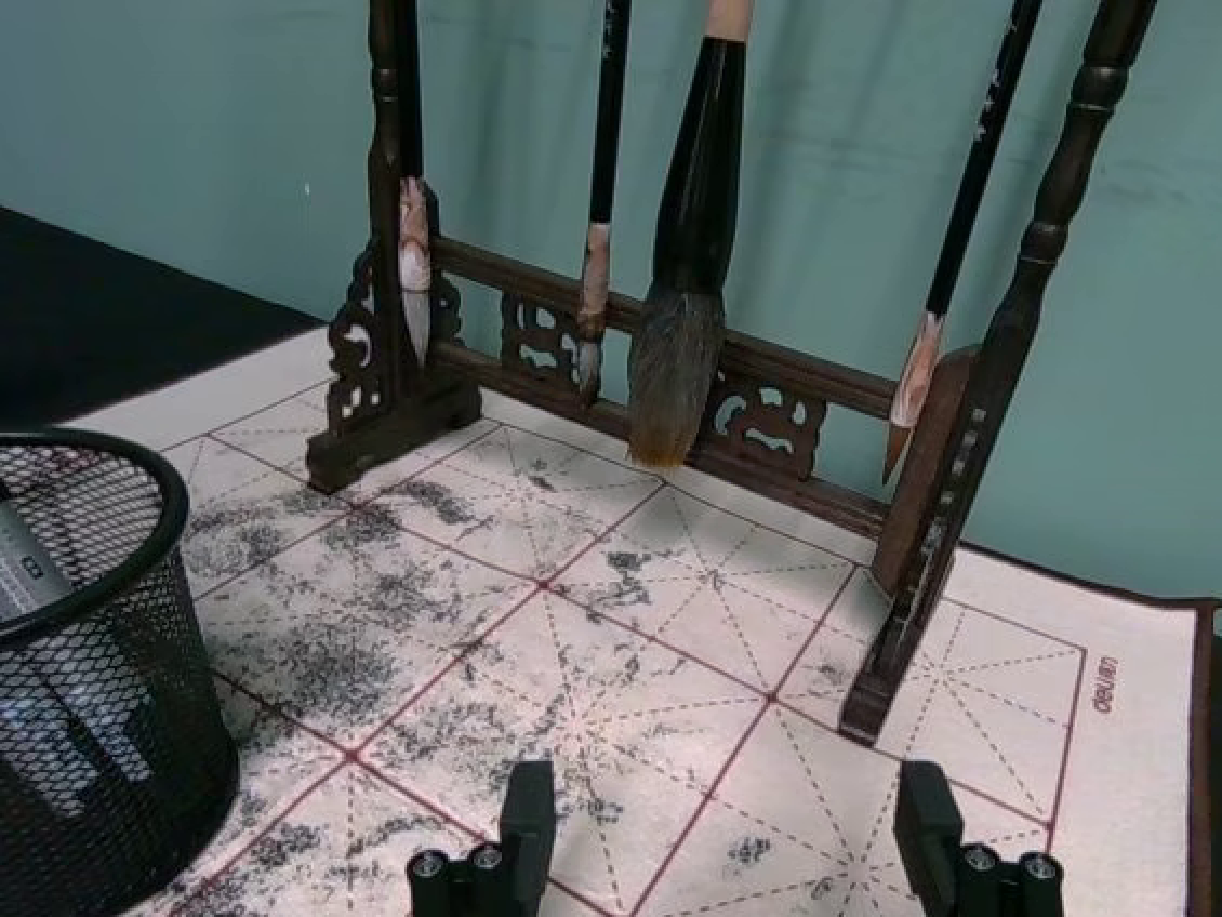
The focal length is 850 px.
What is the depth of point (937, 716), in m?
0.308
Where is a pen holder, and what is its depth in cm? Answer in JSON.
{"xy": [98, 716], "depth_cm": 18.8}
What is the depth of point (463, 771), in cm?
26.4
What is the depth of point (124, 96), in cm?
51.3
